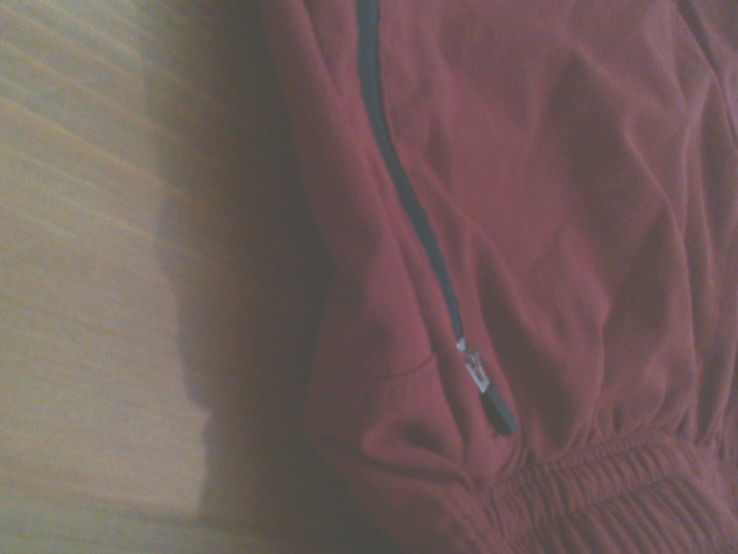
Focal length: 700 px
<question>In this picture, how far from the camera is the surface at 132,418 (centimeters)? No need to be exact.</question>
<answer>11 cm</answer>
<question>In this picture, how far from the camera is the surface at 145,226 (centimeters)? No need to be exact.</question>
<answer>11 cm</answer>
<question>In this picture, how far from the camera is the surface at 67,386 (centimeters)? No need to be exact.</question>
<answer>10 cm</answer>
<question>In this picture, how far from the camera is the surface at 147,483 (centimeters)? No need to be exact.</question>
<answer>11 cm</answer>
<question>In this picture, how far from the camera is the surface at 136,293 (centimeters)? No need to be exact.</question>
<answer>11 cm</answer>
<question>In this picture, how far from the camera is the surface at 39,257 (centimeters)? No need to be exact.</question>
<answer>10 cm</answer>
